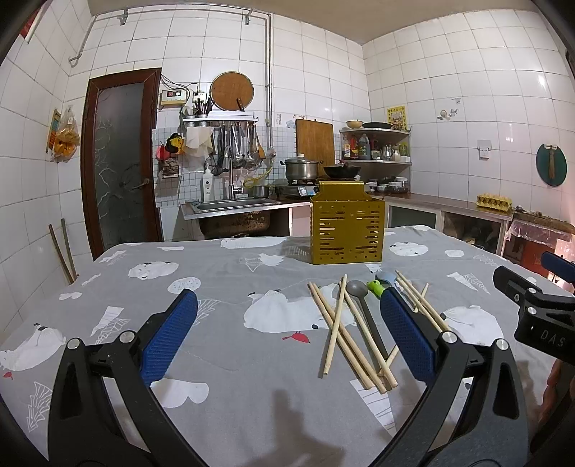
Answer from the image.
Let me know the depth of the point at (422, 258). ~0.43 meters
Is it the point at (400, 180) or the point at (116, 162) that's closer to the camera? the point at (116, 162)
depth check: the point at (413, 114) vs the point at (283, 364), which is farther the point at (413, 114)
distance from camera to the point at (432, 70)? ~1.42 meters
